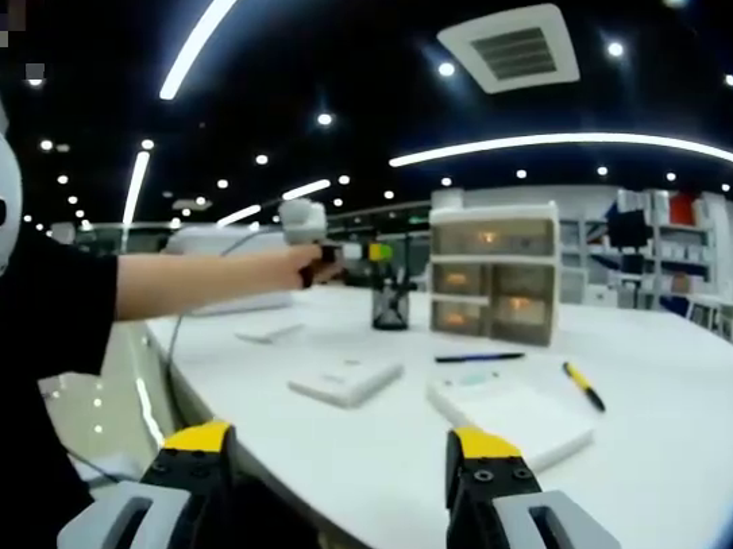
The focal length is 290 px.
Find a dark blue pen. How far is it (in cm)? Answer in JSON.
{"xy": [496, 355], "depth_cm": 35.5}
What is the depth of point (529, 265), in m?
0.37
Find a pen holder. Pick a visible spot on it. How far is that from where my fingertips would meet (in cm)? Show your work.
Where the fingertips would meet: pixel (368, 413), depth ≈ 12.8 cm
Pen holder: pixel (390, 300), depth ≈ 55.5 cm
Ahead = object depth − fingertip depth = 55.5 − 12.8 = 42.7 cm
Right of the fingertips ≈ 7.8 cm
Down from the fingertips ≈ -5.0 cm
Distance = √(ahead² + right² + down²) = √(42.7² + 7.8² + (-5.0)²) = 43.7 cm
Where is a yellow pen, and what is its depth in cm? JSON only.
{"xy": [571, 371], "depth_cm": 26.0}
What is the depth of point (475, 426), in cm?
17.7
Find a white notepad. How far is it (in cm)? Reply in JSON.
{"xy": [505, 408], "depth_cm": 19.4}
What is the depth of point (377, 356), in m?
0.40
